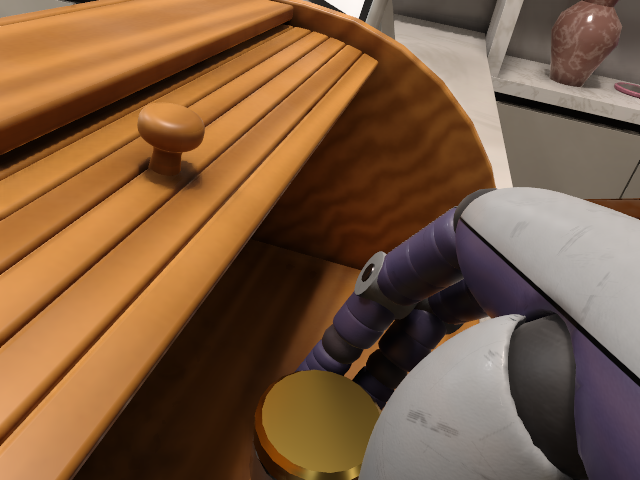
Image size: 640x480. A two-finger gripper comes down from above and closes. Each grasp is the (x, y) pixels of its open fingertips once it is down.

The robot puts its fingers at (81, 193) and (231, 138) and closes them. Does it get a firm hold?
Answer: Yes

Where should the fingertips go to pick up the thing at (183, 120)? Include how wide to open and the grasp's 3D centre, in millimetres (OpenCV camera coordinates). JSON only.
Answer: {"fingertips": [[82, 139], [240, 176]], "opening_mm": 39, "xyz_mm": [-39, -21, 133]}

